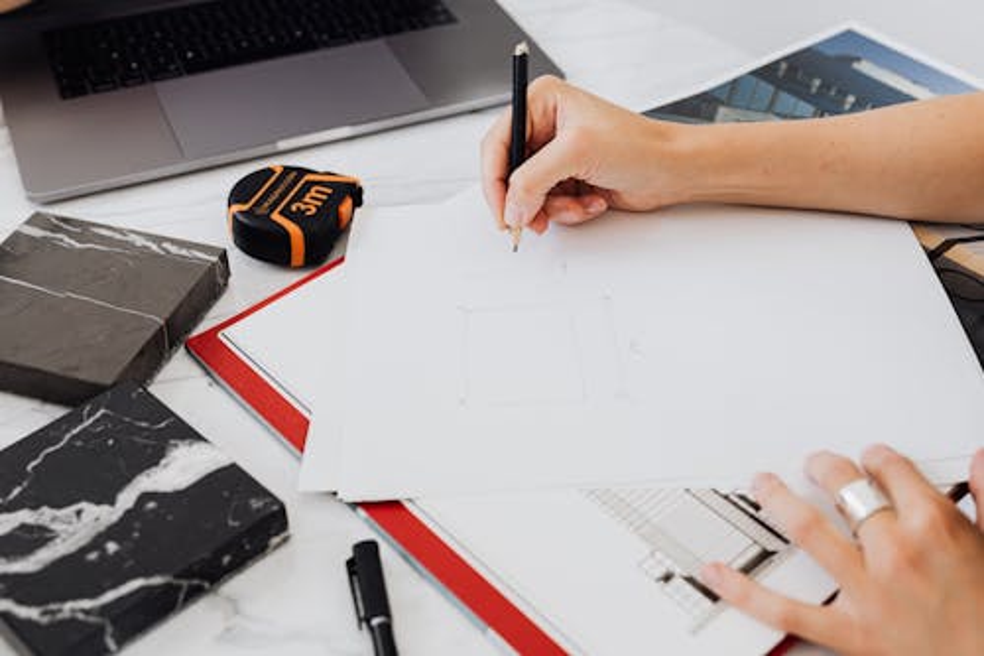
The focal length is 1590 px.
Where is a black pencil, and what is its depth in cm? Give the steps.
Location: (518, 119)
Edge pixels: (514, 251), (522, 42)
Apparent size = √((522 - 514)² + (251 - 42)²) = 209 px
Real size ≈ 11.6 cm
Depth = focal length · real size / apparent size = 1590 · 11.6 / 209 = 88.2 cm
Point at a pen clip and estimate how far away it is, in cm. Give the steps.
Location: (355, 591)
Edge pixels: (349, 558), (363, 627)
Apparent size = √((363 - 349)² + (627 - 558)²) = 70 px
Real size ≈ 3.4 cm
Depth = focal length · real size / apparent size = 1590 · 3.4 / 70 = 77.2 cm
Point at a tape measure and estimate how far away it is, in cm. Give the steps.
Location: (292, 213)
Edge pixels: (229, 223), (361, 201)
Apparent size = √((361 - 229)² + (223 - 201)²) = 134 px
Real size ≈ 7.9 cm
Depth = focal length · real size / apparent size = 1590 · 7.9 / 134 = 93.7 cm
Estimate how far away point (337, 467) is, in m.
0.809
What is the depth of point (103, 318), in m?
0.856
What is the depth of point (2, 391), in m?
0.857
